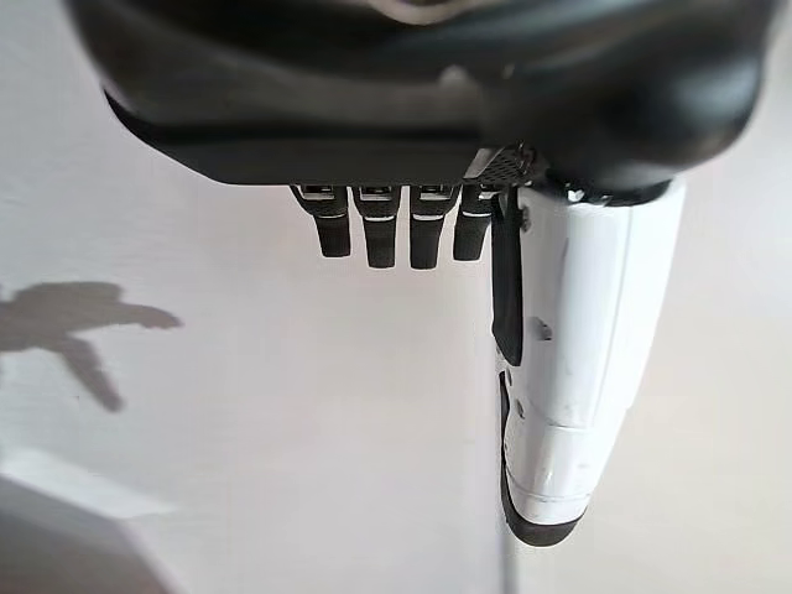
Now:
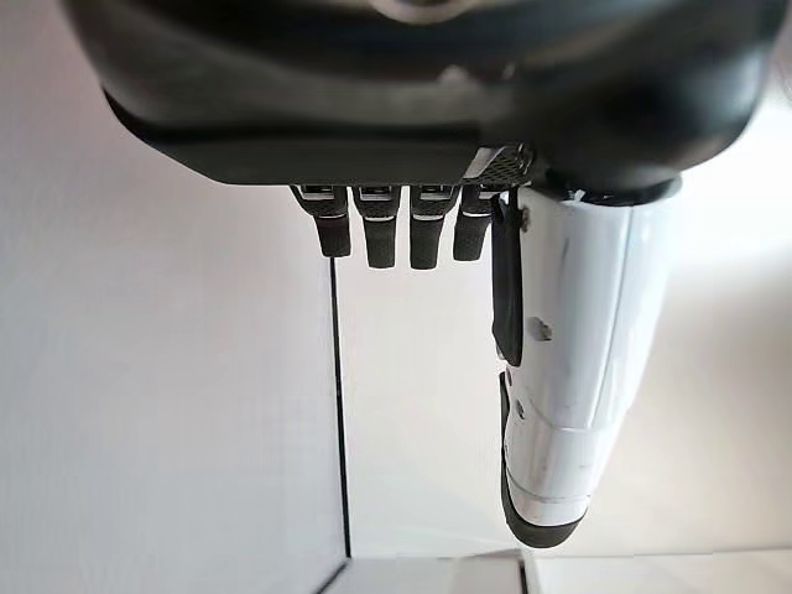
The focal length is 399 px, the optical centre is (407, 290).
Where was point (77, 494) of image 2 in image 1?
[301, 503]
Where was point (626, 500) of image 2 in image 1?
out of view
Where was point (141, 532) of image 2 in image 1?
[344, 551]
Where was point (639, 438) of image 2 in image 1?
out of view
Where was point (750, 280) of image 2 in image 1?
out of view
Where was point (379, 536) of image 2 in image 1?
out of view
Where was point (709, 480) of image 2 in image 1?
out of view
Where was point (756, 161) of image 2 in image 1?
out of view
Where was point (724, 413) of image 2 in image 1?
out of view
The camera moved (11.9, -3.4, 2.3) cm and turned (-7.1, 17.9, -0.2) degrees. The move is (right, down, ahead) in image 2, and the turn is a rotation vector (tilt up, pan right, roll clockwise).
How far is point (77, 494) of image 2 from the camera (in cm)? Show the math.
Match in image 1: (301, 503)
Lens distortion: small
Corrected for the turn = (301, 503) rotated by (7.1, -17.9, 0.2) degrees = (161, 467)
Parallax in x = 161 − 77 = 84 px
Pixels from centre = 161 − 407 = -246 px
Depth = (focal length × move right − pixels from centre × move ahead) ÷ parallax = (399 × 11.9 − (-246) × 2.3) ÷ 84 = (4748.1 − (-565.8)) ÷ 84 = 5313.9 ÷ 84 = 63.3 cm
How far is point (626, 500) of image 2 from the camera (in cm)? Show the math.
Match in image 1: out of view, so can't triangulate
Depth ≈ 127.3 cm
